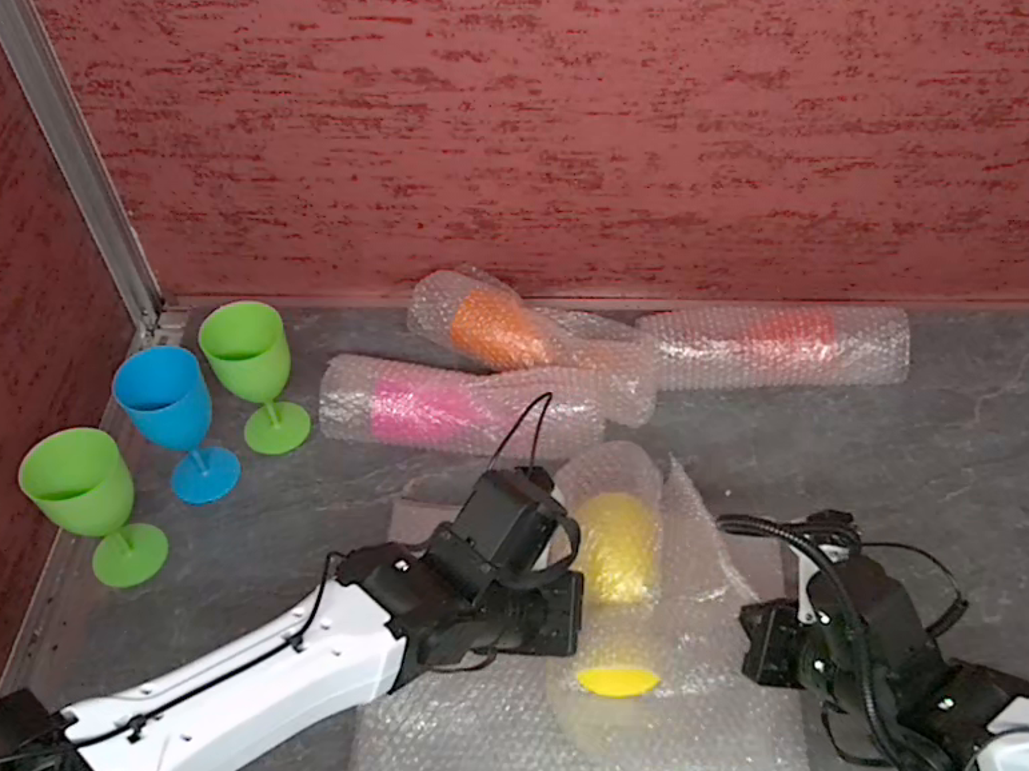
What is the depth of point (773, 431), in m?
1.112
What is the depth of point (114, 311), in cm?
121.1
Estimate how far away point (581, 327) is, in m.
1.117
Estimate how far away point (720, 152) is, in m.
1.079
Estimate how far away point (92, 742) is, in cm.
44.6
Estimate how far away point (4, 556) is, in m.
0.974
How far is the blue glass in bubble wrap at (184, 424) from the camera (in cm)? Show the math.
Edges: (144, 345), (223, 503)
Real size ≈ 19.4 cm
Size in pixels = √((223 - 144)² + (503 - 345)²) = 177 px
Focal length ≈ 970 px
Distance from the camera = focal length × real size / size in pixels = 970 × 19.4 / 177 = 106.3 cm
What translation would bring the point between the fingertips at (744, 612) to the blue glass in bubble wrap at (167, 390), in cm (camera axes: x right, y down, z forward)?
-56.3, -20.3, 9.8
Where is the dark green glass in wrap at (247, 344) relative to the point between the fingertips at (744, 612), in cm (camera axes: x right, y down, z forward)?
-50.0, -25.1, 15.2
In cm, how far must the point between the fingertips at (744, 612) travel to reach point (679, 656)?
7.6
